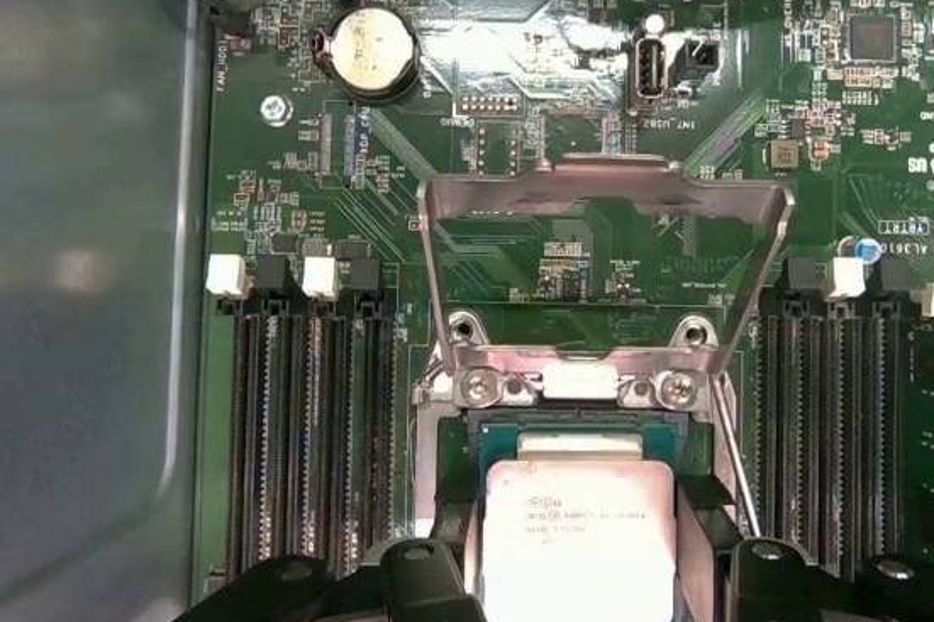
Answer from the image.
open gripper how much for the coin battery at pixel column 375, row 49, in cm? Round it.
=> 2 cm
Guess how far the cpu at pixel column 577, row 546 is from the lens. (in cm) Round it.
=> 15 cm
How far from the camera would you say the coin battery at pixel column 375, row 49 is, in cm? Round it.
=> 16 cm
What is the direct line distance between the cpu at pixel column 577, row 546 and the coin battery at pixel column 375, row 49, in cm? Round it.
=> 12 cm
